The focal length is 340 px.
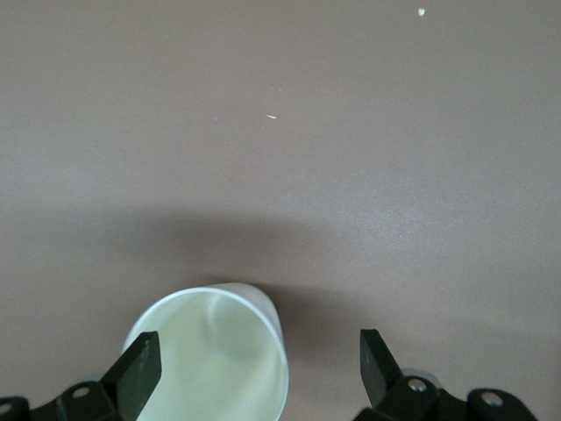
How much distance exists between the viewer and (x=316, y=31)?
237 mm

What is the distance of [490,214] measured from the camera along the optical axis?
223 mm

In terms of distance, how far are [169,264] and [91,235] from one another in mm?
61

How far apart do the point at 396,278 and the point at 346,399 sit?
0.284 ft

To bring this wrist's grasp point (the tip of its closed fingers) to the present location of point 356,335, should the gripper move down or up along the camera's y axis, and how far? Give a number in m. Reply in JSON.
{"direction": "down", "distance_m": 0.022}

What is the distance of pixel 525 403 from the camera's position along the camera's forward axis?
0.22 meters

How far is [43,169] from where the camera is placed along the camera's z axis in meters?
0.24

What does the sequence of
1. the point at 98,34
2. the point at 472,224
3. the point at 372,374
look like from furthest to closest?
the point at 98,34 → the point at 472,224 → the point at 372,374

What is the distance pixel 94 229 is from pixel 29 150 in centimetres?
7.7

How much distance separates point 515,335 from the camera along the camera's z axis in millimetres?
218

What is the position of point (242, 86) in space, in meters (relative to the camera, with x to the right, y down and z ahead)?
(-0.028, -0.088, 0.238)

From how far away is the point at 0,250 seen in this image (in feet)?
0.80

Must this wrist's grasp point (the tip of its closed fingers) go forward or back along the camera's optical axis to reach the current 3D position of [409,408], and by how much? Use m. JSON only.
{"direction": "back", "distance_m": 0.071}

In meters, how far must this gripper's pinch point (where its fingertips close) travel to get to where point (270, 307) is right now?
0.05

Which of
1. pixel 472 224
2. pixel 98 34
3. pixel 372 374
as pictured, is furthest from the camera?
pixel 98 34

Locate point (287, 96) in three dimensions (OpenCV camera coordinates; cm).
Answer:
(0.3, -8.1, 23.5)

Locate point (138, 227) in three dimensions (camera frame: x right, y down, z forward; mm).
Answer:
(-101, 11, 237)

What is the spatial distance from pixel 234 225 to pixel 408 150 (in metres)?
0.13

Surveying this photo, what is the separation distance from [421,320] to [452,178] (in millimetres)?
97

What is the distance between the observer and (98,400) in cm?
9.9

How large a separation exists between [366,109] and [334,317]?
5.61 inches

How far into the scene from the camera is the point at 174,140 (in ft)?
0.78

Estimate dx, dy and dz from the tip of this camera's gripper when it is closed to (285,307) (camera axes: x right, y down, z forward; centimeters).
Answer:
(1.3, 0.5, 6.5)

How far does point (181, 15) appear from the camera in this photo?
243mm

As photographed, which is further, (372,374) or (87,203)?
(87,203)

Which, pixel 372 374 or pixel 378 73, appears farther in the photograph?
pixel 378 73
